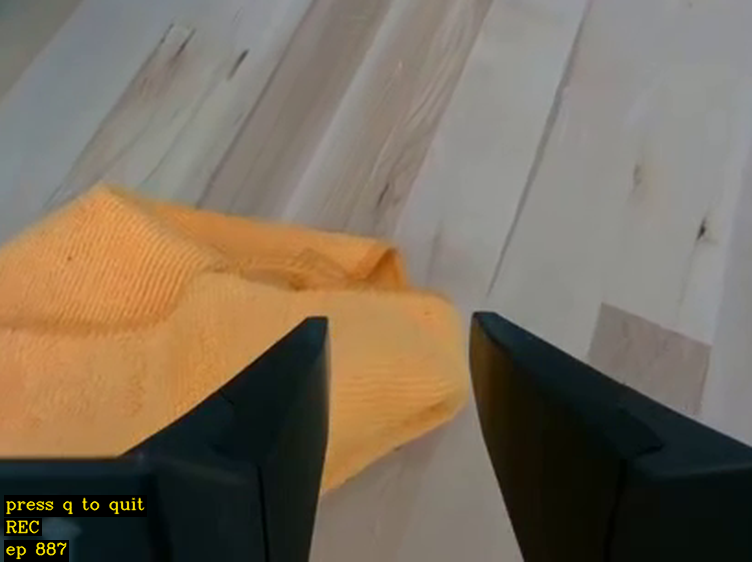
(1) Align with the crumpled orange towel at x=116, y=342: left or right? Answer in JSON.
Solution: {"result": "left"}
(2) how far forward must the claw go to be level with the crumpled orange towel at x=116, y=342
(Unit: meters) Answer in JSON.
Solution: {"result_m": 0.055}
